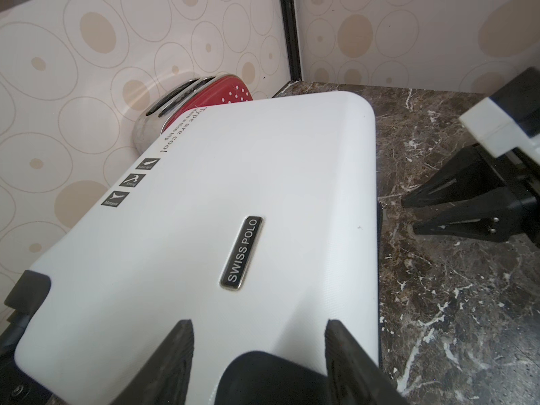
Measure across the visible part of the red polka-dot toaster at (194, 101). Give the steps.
True size ≈ 25.3 cm
Edges: (132, 132), (241, 79)
Size in pixels = √((241 − 132)² + (132 − 79)²) = 121 px
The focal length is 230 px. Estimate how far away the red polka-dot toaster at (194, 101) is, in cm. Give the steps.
Depth = focal length × true size / size in pixels = 230 × 25.3 / 121 = 48.1 cm
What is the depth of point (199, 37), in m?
0.56
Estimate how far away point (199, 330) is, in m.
0.13
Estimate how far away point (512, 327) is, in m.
0.27
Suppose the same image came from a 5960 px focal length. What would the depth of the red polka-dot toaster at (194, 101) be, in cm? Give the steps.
Depth = focal length × true size / size in pixels = 5960 × 25.3 / 121 = 1246.2 cm
